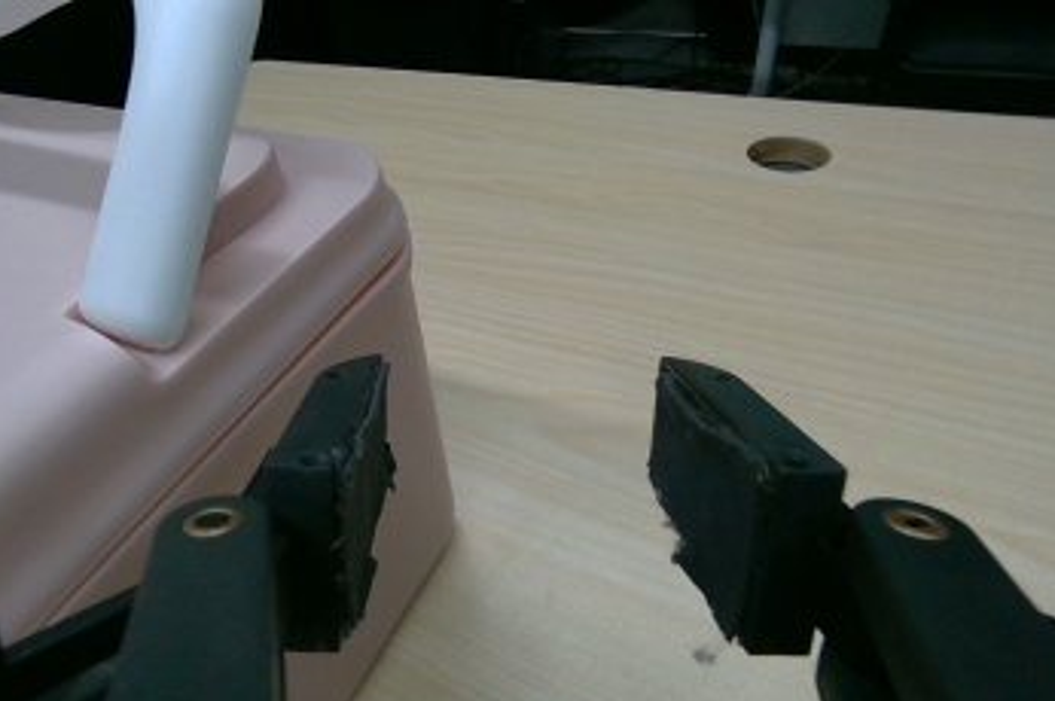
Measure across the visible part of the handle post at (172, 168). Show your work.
Real size ≈ 1.7 cm
Endpoints: (115, 158), (220, 178)
Size in the image = √((220 − 115)² + (178 − 158)²) = 107 px
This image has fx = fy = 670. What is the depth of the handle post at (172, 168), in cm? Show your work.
Depth = focal length × real size ÷ size in the image = 670 × 1.7 ÷ 107 = 10.6 cm
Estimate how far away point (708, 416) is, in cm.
8.4
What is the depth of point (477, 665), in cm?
21.1
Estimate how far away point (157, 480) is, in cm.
11.4
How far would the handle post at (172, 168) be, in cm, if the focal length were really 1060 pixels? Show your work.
Depth = focal length × real size ÷ size in the image = 1060 × 1.7 ÷ 107 = 16.8 cm
